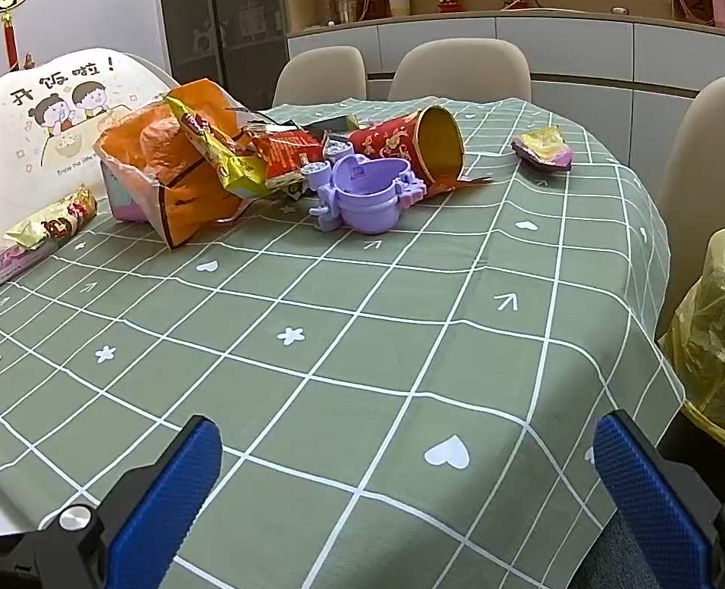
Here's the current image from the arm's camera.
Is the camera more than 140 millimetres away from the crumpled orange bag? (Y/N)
Y.

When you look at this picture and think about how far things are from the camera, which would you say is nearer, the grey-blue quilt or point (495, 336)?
Not in this picture.

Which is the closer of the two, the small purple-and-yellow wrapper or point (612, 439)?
Point (612, 439).

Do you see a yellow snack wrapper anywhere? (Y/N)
Y.

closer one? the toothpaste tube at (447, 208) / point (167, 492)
No toothpaste tube visible.

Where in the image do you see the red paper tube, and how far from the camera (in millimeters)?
(411, 144), 329 millimetres

